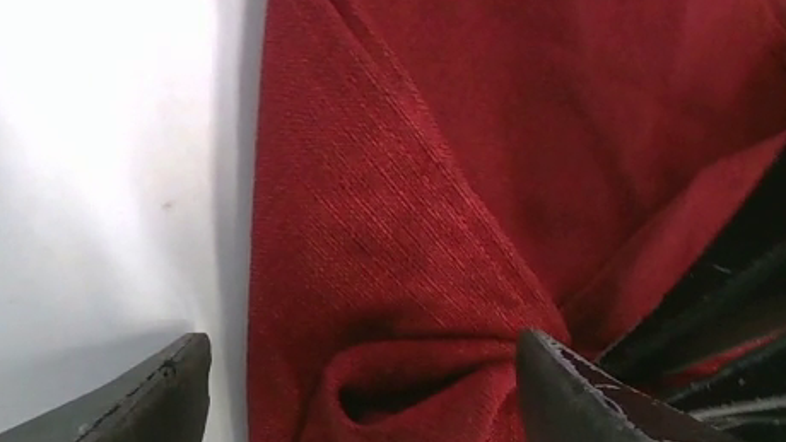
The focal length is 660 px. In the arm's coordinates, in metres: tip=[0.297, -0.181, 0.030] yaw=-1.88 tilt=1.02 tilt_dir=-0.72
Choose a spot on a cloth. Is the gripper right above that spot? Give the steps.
Cloth: at (539, 60)
Going straight down, the gripper lands at: (338, 339)
Error right in the picture ≈ 0.078 m
Error up in the picture ≈ 0.082 m
Picture right, in the arm's axes = (cos(yaw), sin(yaw)) = (cos(-1.88), sin(-1.88)) = (-0.304, -0.953)
Picture up, in the arm's axes = (-sin(yaw), cos(yaw)) = (0.953, -0.304)
Move = error right · picture right + error up · picture up = 0.078 · (-0.304, -0.953) + 0.082 · (0.953, -0.304) = (0.054, -0.099) m
Target = tip + move = (0.297, -0.181) + (0.054, -0.099) = (0.351, -0.280) m
Length of the move = √(0.054² + (-0.099)²) = 0.113 m
Lined up (within 0.02 m)? 0.113 ≥ 0.02, so no
